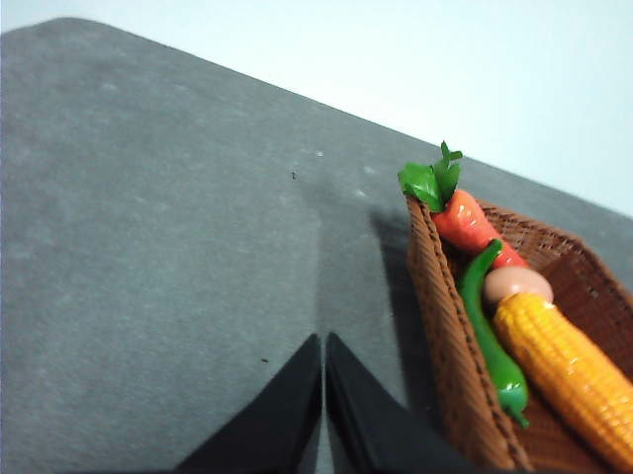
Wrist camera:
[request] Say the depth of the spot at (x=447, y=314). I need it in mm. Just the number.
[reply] 266
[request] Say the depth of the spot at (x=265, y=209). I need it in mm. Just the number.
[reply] 413
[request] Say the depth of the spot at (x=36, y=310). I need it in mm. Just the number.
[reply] 244
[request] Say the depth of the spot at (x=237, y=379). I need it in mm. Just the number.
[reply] 254
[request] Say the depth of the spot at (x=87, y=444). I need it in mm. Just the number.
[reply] 199
